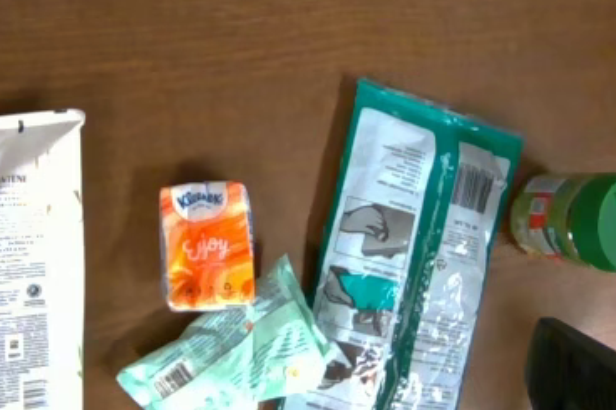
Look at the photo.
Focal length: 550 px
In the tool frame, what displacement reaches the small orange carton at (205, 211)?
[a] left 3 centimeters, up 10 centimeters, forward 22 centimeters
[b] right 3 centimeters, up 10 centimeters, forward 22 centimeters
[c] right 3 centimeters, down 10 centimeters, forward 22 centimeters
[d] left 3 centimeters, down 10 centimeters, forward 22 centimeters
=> d
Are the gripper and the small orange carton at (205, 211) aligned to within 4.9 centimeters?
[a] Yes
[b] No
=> b
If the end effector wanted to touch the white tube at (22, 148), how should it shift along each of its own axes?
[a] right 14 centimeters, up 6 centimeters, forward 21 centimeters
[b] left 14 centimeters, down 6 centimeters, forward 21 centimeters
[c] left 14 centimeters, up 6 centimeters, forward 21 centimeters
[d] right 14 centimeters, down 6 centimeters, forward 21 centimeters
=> b
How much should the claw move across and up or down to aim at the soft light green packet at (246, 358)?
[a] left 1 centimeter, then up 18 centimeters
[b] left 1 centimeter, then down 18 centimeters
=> b
